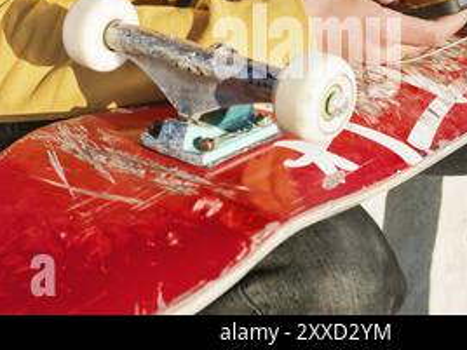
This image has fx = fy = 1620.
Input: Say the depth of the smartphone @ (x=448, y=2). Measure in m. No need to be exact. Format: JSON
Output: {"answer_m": 1.41}
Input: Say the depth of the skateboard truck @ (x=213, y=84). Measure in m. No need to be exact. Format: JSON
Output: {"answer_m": 1.21}
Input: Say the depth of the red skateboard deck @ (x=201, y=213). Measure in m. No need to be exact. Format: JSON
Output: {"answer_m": 1.20}
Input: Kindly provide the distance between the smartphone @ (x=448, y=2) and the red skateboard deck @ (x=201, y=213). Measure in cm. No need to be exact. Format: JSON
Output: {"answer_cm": 33}
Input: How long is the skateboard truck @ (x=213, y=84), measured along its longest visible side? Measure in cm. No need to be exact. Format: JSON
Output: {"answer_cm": 22}
